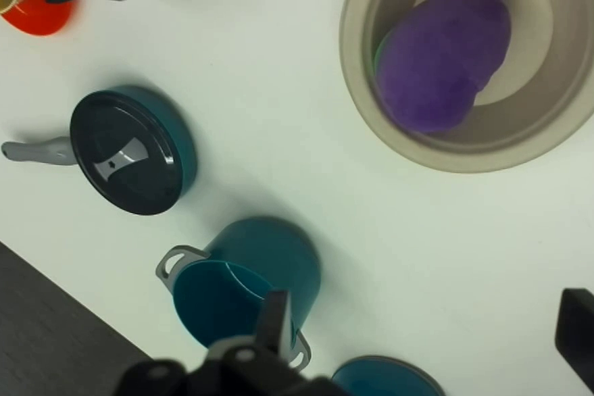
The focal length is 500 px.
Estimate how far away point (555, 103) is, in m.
0.293
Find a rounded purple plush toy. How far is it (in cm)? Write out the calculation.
Location: (443, 49)
Edges: (377, 66), (499, 66)
Size in pixels = 499 − 377 = 122 px
True size ≈ 6.9 cm
Distance = focal length × true size ÷ size in pixels = 500 × 6.9 ÷ 122 = 28.3 cm
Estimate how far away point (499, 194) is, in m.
0.365
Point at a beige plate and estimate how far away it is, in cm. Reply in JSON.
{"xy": [542, 95], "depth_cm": 30.3}
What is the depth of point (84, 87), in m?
0.438
